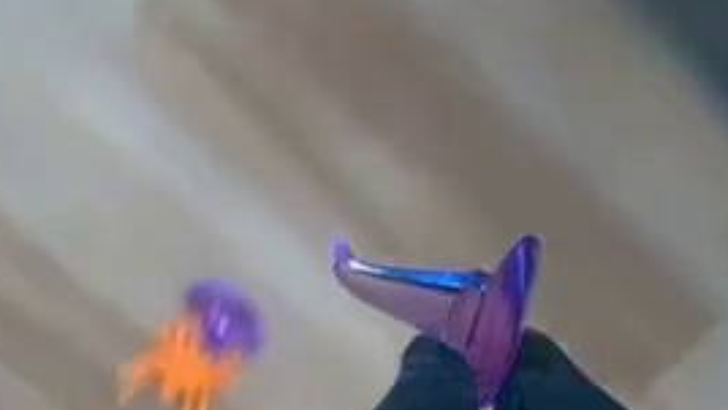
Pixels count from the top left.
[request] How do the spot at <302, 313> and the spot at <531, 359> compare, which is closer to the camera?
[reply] spot at <531, 359>
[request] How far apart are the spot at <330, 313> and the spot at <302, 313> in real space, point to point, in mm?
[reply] 7
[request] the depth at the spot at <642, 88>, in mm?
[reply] 222
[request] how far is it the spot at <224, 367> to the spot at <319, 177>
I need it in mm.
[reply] 61
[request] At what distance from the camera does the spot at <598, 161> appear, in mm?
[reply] 228
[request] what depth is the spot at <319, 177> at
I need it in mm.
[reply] 230
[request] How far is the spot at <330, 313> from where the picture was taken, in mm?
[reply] 241
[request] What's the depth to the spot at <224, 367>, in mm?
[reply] 247
